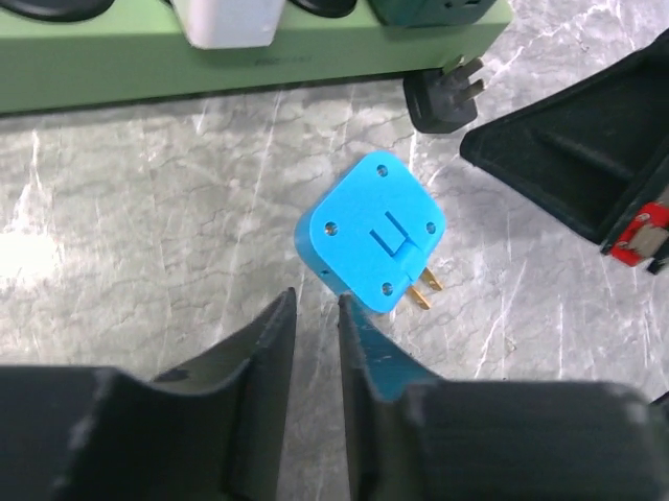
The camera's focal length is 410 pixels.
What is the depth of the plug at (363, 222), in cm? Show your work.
Real span ≈ 5.7 cm
Endpoints: (330, 189), (418, 279)
Apparent span = √((418 − 330)² + (279 − 189)²) = 126 px
Distance = focal length × real span ÷ apparent span = 410 × 5.7 ÷ 126 = 18.5 cm
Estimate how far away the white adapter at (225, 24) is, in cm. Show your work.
Real span ≈ 2.8 cm
Endpoints: (182, 24), (277, 24)
Apparent span = 277 − 182 = 95 px
Distance = focal length × real span ÷ apparent span = 410 × 2.8 ÷ 95 = 12.1 cm
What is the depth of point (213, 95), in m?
0.170
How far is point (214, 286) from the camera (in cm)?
15.7
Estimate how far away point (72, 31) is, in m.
0.113
